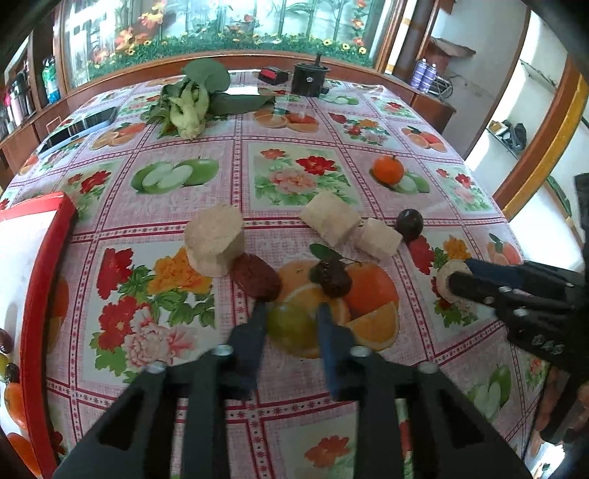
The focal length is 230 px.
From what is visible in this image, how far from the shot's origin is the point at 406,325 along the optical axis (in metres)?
0.136

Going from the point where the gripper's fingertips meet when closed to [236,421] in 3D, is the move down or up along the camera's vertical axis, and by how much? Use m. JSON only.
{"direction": "down", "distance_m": 0.054}

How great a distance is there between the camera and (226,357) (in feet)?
0.246

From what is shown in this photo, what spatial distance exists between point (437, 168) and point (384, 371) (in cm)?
31.3

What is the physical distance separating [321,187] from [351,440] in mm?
192

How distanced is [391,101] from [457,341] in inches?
19.31

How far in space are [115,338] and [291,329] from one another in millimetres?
108

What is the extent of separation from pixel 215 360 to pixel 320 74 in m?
0.430

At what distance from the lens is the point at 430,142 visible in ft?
1.008

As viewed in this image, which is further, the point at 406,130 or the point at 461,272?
the point at 406,130

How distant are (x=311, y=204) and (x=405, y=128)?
31.2cm

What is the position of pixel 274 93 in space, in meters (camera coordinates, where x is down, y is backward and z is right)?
(-0.279, -0.335, -0.032)

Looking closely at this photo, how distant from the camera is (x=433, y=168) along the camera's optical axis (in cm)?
26.4

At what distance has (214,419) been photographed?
1.84 inches

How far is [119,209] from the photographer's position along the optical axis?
0.149 meters

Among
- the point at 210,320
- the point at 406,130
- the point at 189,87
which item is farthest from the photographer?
the point at 406,130

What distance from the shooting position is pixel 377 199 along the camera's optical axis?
0.660 feet

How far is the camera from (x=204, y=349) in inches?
4.29

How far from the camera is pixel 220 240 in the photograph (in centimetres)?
11.6

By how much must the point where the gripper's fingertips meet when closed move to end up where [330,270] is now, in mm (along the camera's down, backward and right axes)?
(-22, -6, 24)

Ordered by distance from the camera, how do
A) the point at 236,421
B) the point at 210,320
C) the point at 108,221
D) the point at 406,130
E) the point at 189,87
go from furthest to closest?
the point at 406,130
the point at 189,87
the point at 108,221
the point at 210,320
the point at 236,421

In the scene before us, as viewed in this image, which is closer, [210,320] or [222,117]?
[210,320]

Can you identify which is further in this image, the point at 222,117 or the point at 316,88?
the point at 316,88

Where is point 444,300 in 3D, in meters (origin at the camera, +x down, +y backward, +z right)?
(0.041, -0.151, 0.124)

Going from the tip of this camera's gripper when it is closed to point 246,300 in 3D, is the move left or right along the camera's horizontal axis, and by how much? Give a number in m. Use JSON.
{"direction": "left", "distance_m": 0.027}

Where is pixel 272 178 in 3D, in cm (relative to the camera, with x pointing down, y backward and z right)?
(-6.2, -19.2, -1.7)

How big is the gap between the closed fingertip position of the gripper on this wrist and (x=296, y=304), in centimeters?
0.4
